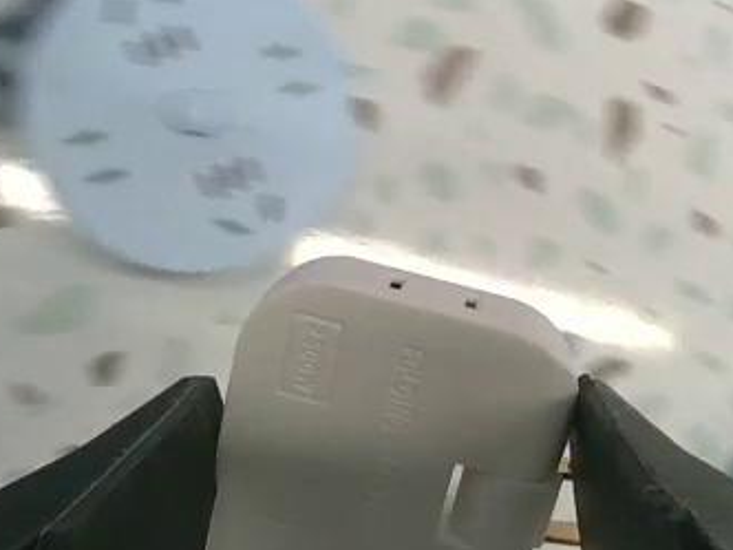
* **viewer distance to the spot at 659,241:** 33.5 cm
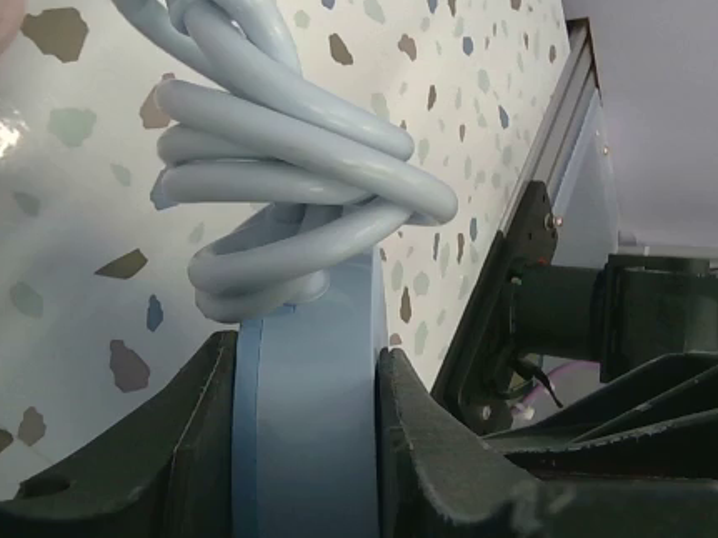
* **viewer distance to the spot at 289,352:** 11.8 cm
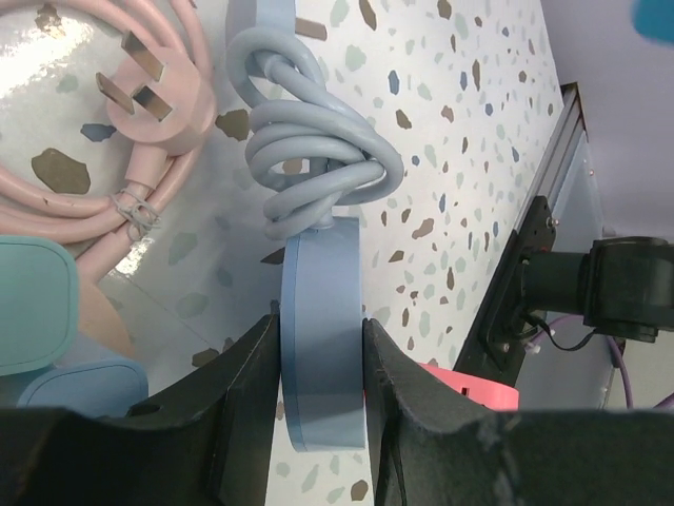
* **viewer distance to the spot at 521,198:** 45.3 cm
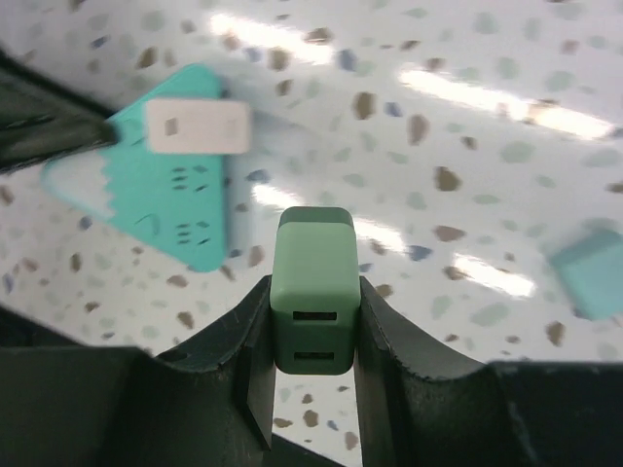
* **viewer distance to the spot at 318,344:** 10.3 cm
